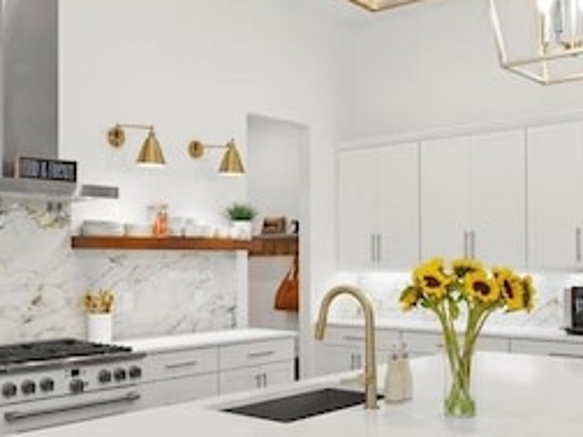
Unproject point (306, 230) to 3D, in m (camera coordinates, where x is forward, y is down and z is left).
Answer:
(6.75, 0.10, -0.12)

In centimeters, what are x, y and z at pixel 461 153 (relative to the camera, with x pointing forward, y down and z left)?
(617, -48, -127)

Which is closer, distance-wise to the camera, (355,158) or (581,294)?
(581,294)

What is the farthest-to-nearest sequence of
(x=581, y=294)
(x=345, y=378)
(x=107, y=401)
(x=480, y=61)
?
(x=480, y=61) > (x=581, y=294) > (x=107, y=401) > (x=345, y=378)

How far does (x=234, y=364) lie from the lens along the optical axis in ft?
16.8

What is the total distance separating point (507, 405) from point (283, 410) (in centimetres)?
74

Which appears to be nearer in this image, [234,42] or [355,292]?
[355,292]

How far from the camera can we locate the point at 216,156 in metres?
5.89

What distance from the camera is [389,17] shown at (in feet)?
23.1

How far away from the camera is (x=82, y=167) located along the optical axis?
500cm

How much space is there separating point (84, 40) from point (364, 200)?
2.74 metres

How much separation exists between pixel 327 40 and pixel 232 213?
6.67 feet

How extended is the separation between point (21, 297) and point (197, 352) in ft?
3.50

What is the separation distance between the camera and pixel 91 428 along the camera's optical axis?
90.2 inches

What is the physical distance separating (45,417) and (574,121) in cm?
389

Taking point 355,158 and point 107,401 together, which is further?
point 355,158

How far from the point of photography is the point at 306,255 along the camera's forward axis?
6.72 m

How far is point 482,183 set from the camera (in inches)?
238

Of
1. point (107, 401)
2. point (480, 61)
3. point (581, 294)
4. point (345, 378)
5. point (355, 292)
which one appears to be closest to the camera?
point (355, 292)

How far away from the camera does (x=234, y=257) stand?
235 inches

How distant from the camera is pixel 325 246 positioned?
688 centimetres

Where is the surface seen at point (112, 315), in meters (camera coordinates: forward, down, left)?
(4.97, 0.60, 1.11)

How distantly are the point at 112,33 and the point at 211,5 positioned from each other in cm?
99
